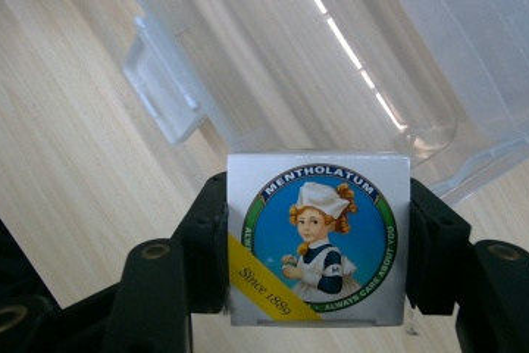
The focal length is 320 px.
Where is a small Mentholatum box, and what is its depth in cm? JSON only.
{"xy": [319, 202], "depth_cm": 8.1}
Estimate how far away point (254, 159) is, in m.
0.082
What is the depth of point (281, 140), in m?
0.286
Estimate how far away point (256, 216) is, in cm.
8.1
